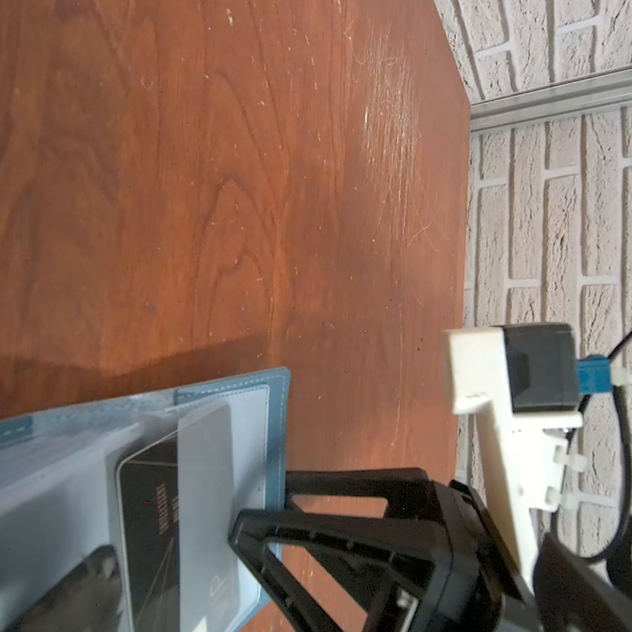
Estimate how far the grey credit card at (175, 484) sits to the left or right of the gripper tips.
Left by 4.9 cm

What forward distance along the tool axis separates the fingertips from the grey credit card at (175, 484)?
4.0 cm

